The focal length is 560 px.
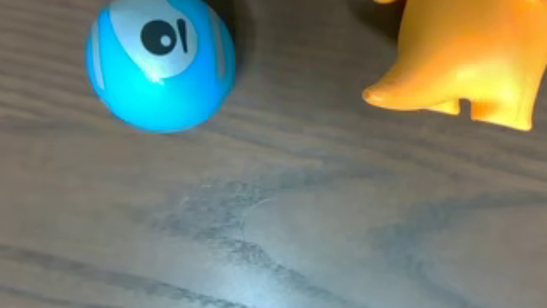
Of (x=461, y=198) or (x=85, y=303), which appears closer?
(x=461, y=198)

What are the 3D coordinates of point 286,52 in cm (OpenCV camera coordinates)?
(0.7, -4.8, 26.8)

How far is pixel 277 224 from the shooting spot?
27.5cm

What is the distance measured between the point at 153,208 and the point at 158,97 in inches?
3.06

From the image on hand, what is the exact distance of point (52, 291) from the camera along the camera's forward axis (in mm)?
287

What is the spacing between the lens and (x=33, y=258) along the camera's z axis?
287mm

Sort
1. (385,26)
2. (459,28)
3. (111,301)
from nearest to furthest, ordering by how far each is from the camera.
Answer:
(459,28) → (385,26) → (111,301)

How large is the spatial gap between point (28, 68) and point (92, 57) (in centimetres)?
7.0

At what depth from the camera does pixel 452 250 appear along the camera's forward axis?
26.9 cm

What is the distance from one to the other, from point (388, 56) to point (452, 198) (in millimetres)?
76

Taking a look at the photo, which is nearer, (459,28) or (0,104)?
(459,28)

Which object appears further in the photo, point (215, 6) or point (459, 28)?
point (215, 6)

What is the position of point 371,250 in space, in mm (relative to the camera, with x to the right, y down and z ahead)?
(49, 47, 272)

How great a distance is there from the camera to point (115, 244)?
0.283 metres

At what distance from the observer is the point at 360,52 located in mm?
265

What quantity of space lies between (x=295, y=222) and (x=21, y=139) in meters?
0.135

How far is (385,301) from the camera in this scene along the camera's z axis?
274mm

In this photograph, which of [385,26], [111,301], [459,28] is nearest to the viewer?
[459,28]

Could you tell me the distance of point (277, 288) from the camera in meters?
0.278

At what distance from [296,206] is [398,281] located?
6.3 cm

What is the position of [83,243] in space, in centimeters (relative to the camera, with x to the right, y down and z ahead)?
(-8.9, 4.3, 28.4)

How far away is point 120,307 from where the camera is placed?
28.5 centimetres

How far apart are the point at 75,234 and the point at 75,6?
0.108m
